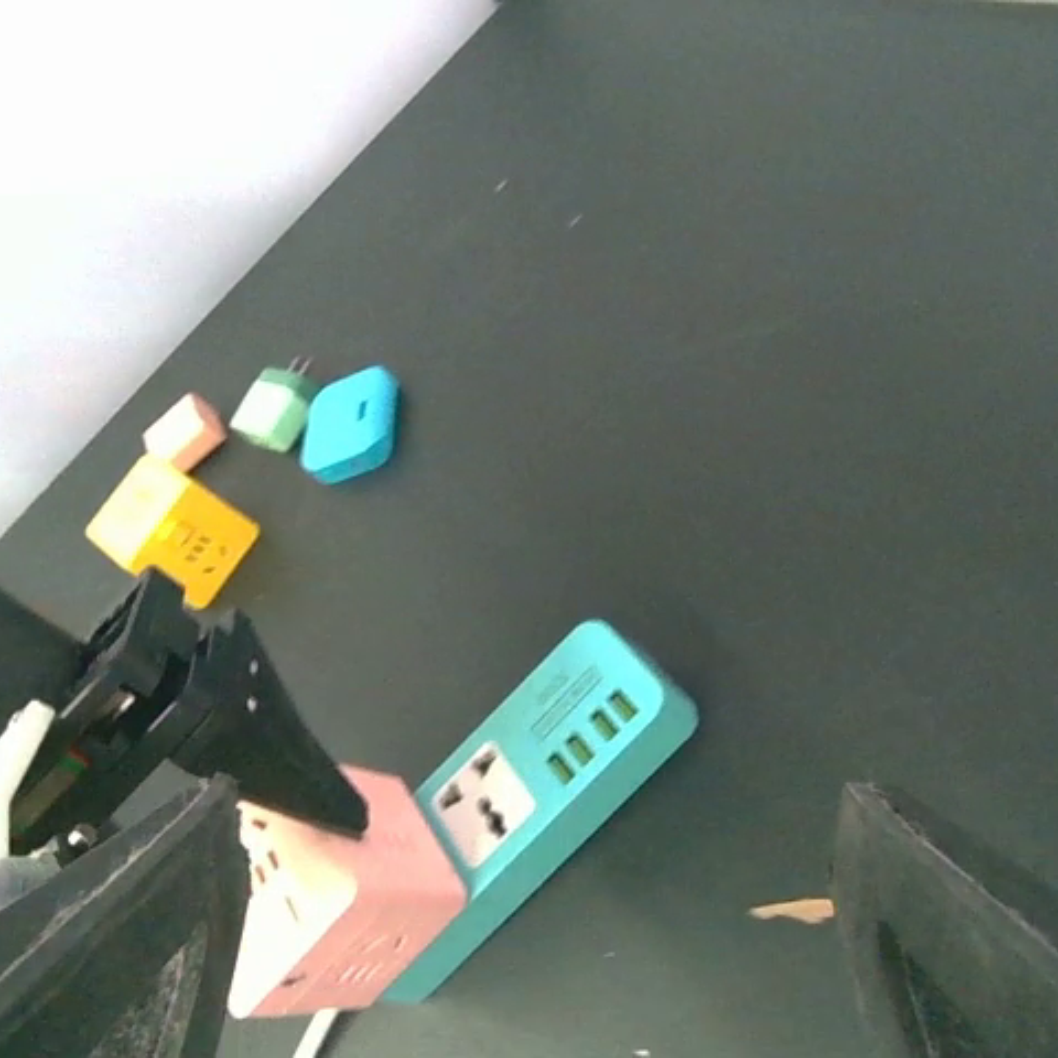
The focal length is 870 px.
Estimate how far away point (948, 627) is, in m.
0.299
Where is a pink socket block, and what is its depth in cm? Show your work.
Location: (188, 430)
Edges: (166, 415), (205, 457)
Size in pixels = √((205 - 166)² + (457 - 415)²) = 57 px
Real size ≈ 4.0 cm
Distance from the camera = focal length · real size / size in pixels = 870 · 4.0 / 57 = 61.1 cm
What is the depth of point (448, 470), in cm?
46.3
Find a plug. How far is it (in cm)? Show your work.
Location: (596, 717)
Edges: (447, 758), (557, 867)
Size in pixels = √((557 - 447)² + (867 - 758)²) = 155 px
Real size ≈ 5.7 cm
Distance from the camera = focal length · real size / size in pixels = 870 · 5.7 / 155 = 32.0 cm
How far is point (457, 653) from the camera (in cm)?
39.9
